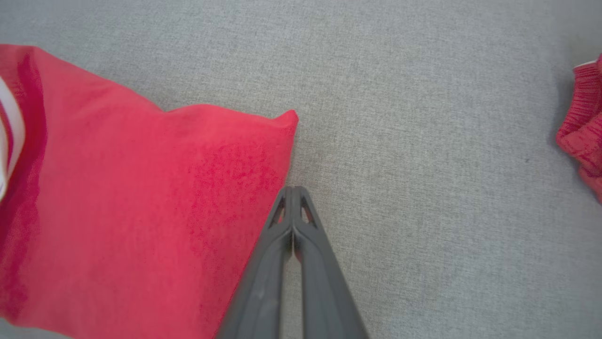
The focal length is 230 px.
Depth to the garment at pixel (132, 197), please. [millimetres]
In this image, the depth of the garment at pixel (132, 197) is roughly 119 mm.
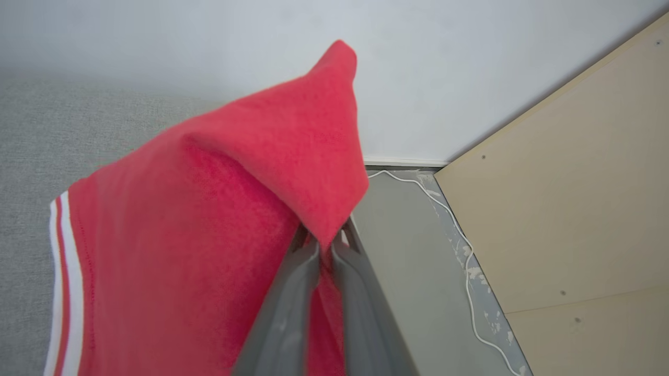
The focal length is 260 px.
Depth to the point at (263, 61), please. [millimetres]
In this image, the depth of the point at (263, 61) is roughly 384 mm.
